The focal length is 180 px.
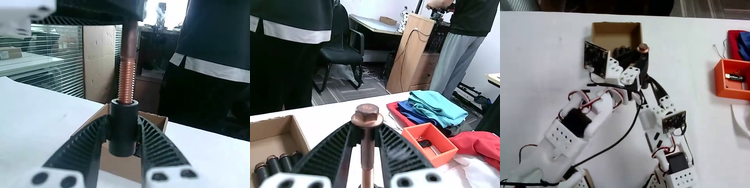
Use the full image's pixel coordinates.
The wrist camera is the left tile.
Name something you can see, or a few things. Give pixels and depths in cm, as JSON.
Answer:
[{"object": "black cylindrical sleeve", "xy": [123, 135], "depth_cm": 12.9}]

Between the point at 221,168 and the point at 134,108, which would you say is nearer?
the point at 134,108

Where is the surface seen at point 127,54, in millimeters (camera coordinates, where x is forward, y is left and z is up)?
(123, 1, 28)

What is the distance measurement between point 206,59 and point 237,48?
0.109 metres

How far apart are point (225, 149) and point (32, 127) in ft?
1.423

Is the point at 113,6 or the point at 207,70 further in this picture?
the point at 207,70

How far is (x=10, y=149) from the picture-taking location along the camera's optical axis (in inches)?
12.94

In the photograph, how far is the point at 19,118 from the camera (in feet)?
1.421

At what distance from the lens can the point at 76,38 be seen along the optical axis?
3.461 feet

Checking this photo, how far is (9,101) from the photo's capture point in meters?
0.509

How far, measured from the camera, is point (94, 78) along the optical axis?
4.061 feet

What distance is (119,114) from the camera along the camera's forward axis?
0.125m

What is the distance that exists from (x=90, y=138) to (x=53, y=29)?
99.9 cm

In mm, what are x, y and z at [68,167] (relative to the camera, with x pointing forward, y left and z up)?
(82, 28, -34)

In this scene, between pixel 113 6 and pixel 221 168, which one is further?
pixel 221 168

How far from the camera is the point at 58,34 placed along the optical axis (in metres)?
0.980

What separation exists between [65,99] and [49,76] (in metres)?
0.526

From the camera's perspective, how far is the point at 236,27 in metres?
0.626
